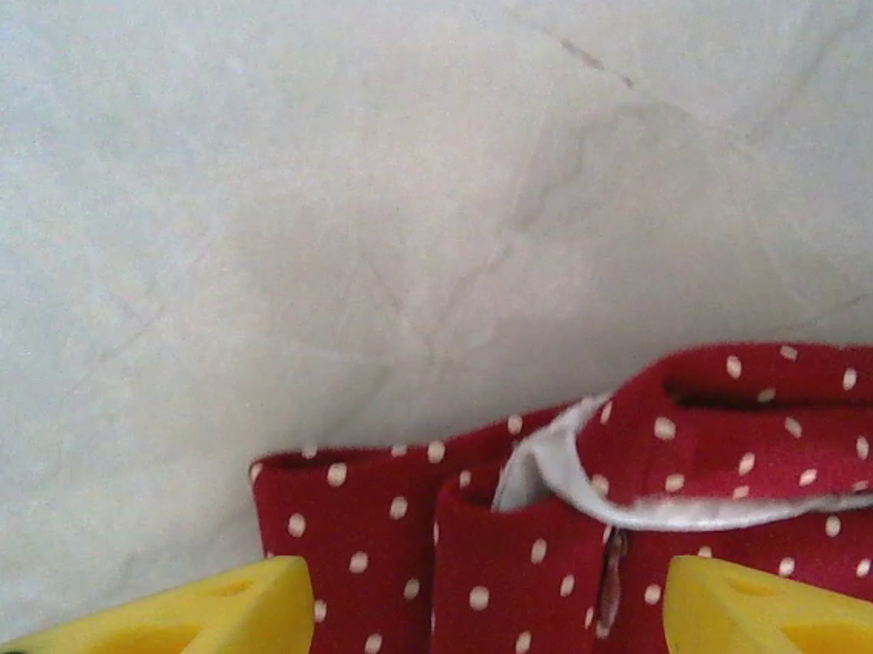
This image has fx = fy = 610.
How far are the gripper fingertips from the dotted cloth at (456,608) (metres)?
About 0.010 metres.
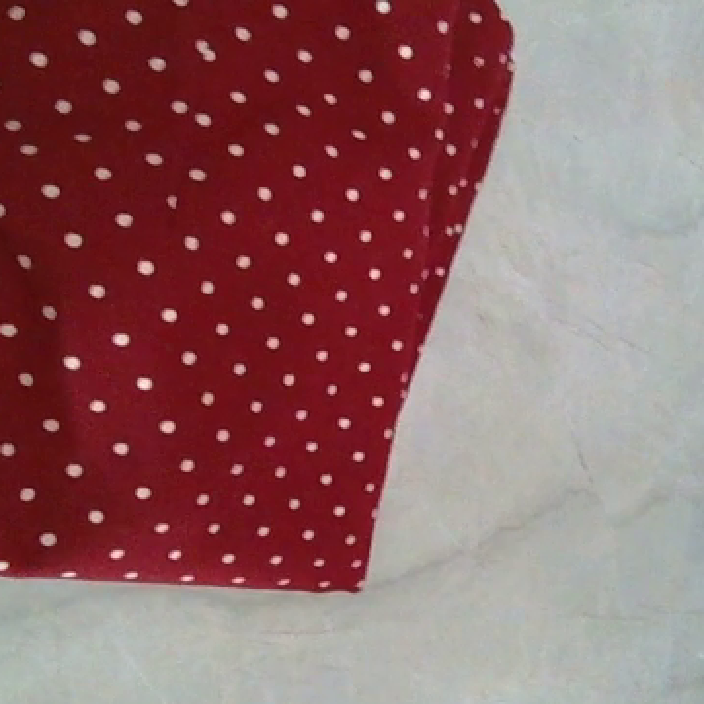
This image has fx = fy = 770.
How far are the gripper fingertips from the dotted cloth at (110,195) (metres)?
About 0.127 metres.
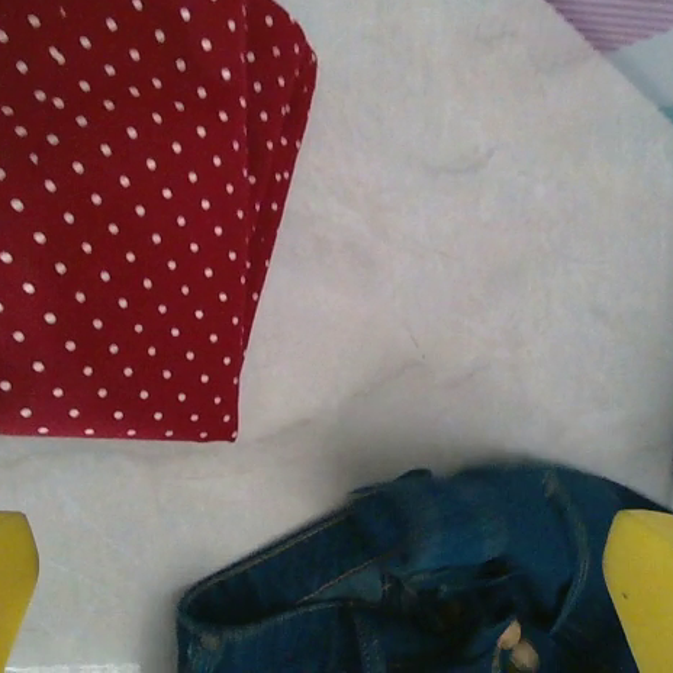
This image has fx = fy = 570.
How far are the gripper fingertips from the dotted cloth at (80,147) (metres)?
About 0.165 metres.
